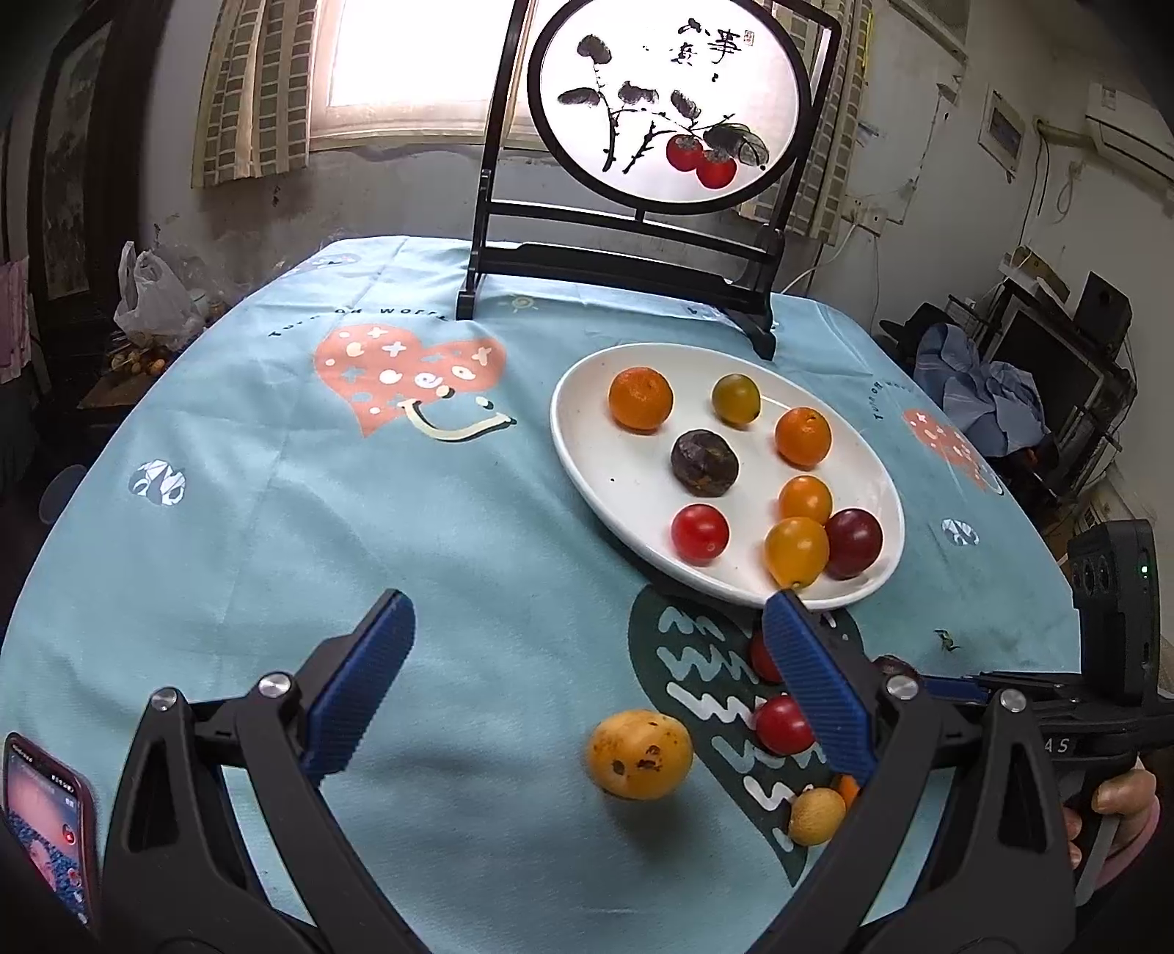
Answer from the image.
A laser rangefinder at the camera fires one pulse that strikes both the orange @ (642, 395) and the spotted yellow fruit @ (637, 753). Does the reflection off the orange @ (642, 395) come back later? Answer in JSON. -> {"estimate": "yes"}
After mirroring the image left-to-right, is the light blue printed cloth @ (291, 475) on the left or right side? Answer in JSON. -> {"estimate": "right"}
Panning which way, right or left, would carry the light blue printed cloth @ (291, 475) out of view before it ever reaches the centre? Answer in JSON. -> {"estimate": "right"}
